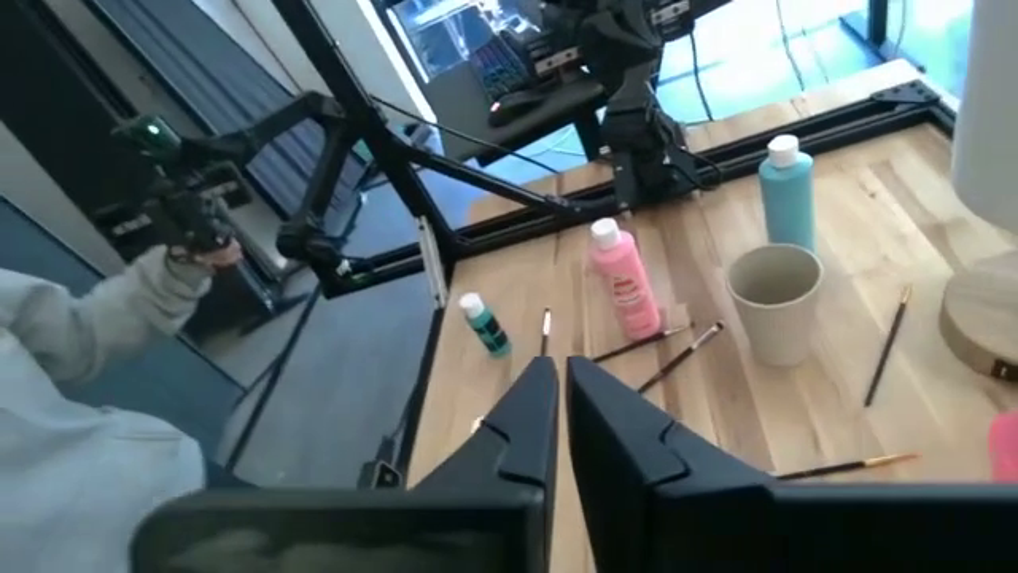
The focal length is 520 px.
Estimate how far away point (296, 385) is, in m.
2.25
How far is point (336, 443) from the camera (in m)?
1.89
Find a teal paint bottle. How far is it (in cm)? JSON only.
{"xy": [482, 320], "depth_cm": 66.3}
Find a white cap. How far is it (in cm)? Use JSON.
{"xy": [783, 148], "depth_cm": 51.5}
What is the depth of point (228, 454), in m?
2.10
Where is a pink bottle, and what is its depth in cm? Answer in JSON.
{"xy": [613, 253], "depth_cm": 54.7}
